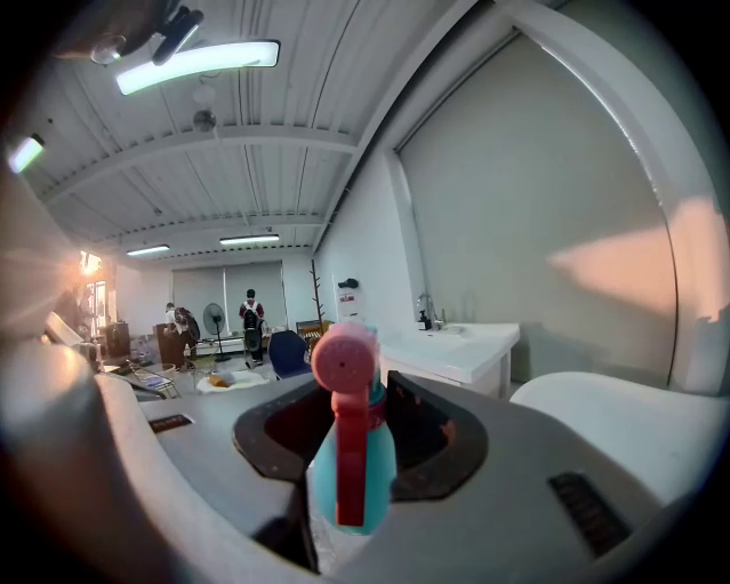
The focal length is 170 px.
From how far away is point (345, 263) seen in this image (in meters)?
2.825

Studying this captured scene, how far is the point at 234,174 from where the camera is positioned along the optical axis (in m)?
1.738

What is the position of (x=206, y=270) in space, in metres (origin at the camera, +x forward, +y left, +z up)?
(3.717, 4.350, 0.560)

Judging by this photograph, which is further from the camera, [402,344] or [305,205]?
[305,205]

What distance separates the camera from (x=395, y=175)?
1.488m

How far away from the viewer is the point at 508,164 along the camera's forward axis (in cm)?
67.6

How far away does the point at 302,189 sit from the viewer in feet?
7.995

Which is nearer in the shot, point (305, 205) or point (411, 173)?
point (411, 173)

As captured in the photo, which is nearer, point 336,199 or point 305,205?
point 336,199

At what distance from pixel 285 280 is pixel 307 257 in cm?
89.9

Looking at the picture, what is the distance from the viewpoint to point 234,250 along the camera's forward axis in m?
3.952

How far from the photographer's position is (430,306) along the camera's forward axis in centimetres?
115.8

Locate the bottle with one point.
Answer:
[350, 456]

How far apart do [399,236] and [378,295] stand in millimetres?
709

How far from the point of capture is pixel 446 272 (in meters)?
1.239

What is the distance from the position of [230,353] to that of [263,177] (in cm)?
423.2

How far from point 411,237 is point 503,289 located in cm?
86.6

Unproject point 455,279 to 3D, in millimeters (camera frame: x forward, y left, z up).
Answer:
(1166, -658, 89)
